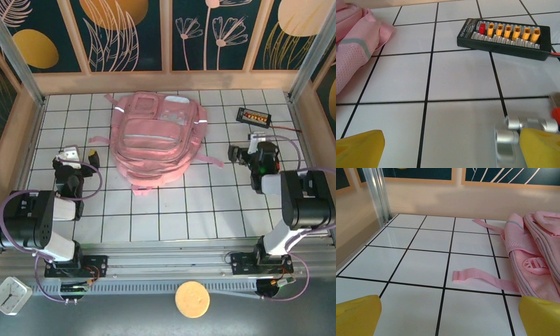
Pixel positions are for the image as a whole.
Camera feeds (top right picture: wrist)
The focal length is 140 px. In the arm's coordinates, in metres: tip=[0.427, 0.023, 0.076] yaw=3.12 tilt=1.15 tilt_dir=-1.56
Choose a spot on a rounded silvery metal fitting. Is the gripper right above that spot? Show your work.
Rounded silvery metal fitting: pixel (511, 138)
Going straight down, the gripper lands at: (455, 158)
Gap right in the image: about 0.055 m
Gap up in the image: about 0.011 m
Image right, in the arm's axes = (cos(yaw), sin(yaw)) = (cos(3.12), sin(3.12)) = (-1.000, 0.022)
Image up, in the arm's axes = (-sin(yaw), cos(yaw)) = (-0.022, -1.000)
Move = gap right * image right + gap up * image up = 0.055 * (-1.000, 0.022) + 0.011 * (-0.022, -1.000) = (-0.055, -0.010) m
Goal = tip + move = (0.427, 0.023) + (-0.055, -0.010) = (0.372, 0.013) m
Distance to move = sqrt((-0.055)^2 + (-0.010)^2) = 0.056 m
Lined up (within 0.02 m)? 0.056 >= 0.02, so no
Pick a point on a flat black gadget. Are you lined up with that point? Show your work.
Flat black gadget: pixel (504, 35)
Going straight down, the gripper lands at: (455, 158)
Gap right in the image: about 0.089 m
Gap up in the image: about 0.174 m
Image right, in the arm's axes = (cos(yaw), sin(yaw)) = (cos(3.12), sin(3.12)) = (-1.000, 0.022)
Image up, in the arm's axes = (-sin(yaw), cos(yaw)) = (-0.022, -1.000)
Move = gap right * image right + gap up * image up = 0.089 * (-1.000, 0.022) + 0.174 * (-0.022, -1.000) = (-0.093, -0.172) m
Goal = tip + move = (0.427, 0.023) + (-0.093, -0.172) = (0.334, -0.149) m
Distance to move = sqrt((-0.093)^2 + (-0.172)^2) = 0.196 m
Lined up (within 0.02 m)? 0.196 >= 0.02, so no
